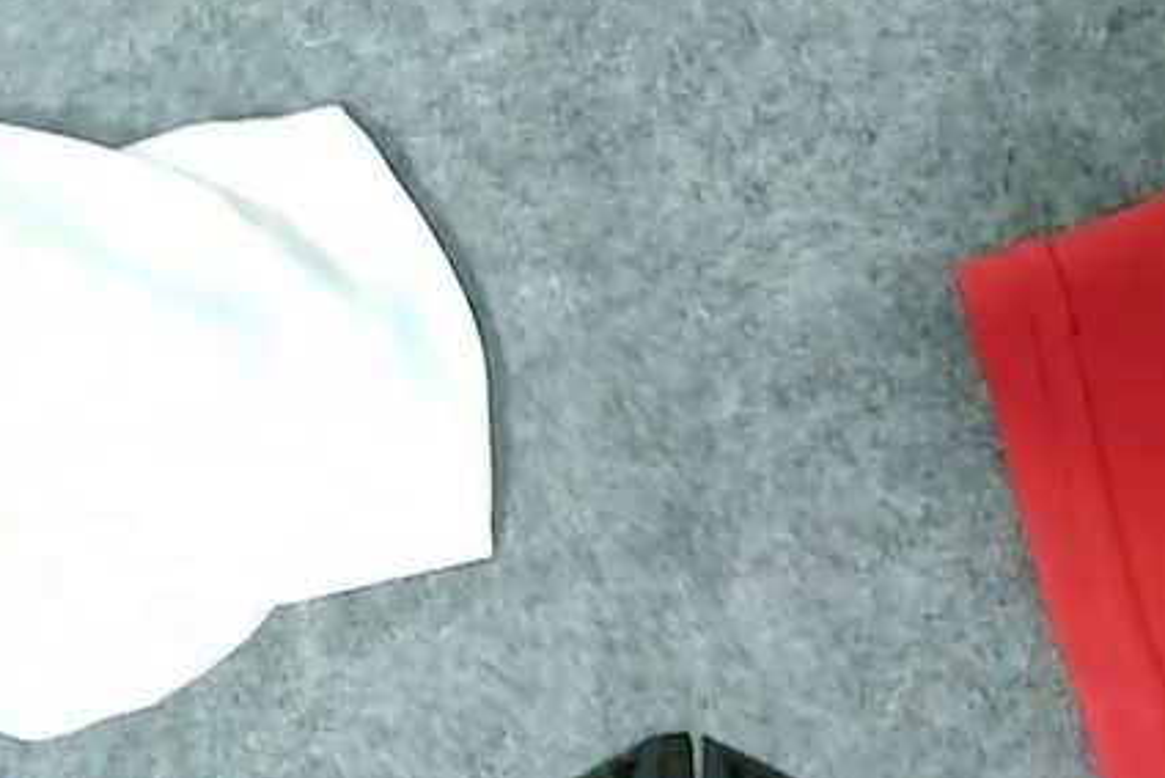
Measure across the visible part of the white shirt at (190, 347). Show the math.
True span: about 11.2 cm
Endpoints: (190, 127), (190, 680)
Span in the image = 680 - 127 = 553 px
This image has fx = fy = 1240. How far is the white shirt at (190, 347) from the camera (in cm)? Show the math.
Distance from the camera = focal length * true span / span in the image = 1240 * 11.2 / 553 = 25.1 cm
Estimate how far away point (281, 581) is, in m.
0.247
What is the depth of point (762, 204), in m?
0.235
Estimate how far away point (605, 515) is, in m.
0.240
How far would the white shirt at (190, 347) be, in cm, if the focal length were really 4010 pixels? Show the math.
Distance from the camera = focal length * true span / span in the image = 4010 * 11.2 / 553 = 81.2 cm
